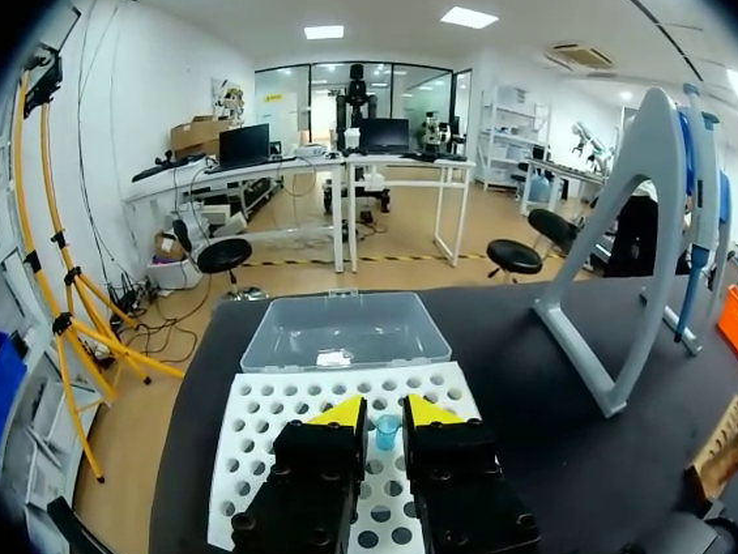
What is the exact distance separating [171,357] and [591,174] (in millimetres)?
4290

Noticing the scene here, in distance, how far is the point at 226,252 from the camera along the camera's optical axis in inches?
51.62

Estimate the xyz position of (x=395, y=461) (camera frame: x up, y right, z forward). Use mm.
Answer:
(-79, 10, 100)

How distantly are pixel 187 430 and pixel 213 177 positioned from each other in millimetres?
1563

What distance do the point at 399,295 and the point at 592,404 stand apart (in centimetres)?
21.3

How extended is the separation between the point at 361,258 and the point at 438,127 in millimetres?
1065

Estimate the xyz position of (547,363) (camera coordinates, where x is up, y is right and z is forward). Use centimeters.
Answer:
(-8.3, 17.3, 21.9)

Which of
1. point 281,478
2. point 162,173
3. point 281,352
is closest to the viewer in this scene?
point 281,478

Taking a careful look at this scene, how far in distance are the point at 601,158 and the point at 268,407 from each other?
3055 millimetres

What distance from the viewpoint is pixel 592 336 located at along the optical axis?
0.245m

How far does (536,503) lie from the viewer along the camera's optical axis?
112 millimetres

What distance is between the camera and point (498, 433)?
16.7 centimetres

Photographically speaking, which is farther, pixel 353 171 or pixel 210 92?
pixel 210 92

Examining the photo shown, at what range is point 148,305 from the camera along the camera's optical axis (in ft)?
5.027

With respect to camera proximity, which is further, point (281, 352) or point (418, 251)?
point (418, 251)

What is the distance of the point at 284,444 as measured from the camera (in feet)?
0.231

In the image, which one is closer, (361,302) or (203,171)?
(361,302)

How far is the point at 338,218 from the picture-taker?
65.05 inches

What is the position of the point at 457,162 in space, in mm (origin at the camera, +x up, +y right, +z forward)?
(691, 521, 1501)

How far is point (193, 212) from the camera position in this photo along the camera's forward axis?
2064 mm

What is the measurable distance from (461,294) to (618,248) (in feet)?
7.345

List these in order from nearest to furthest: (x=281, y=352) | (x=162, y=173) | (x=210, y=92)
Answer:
(x=281, y=352) → (x=162, y=173) → (x=210, y=92)

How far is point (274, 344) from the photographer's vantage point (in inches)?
8.47
